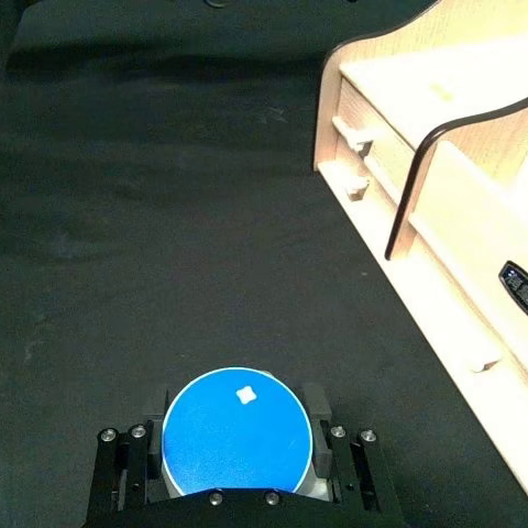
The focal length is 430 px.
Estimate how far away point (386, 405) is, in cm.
21.4
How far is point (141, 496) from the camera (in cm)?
11.7
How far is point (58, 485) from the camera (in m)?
0.200
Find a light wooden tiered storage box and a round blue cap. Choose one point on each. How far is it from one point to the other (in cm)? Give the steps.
Light wooden tiered storage box: pixel (443, 134), depth ≈ 20.2 cm
Round blue cap: pixel (235, 424), depth ≈ 14.0 cm
Difference in the image plane ≈ 15.1 cm
Depth difference = 20.2 − 14.0 = 6.2 cm
Straight-line distance = √(difference in the image plane² + depth difference²) = √(15.1² + 6.2²) = 16.3 cm
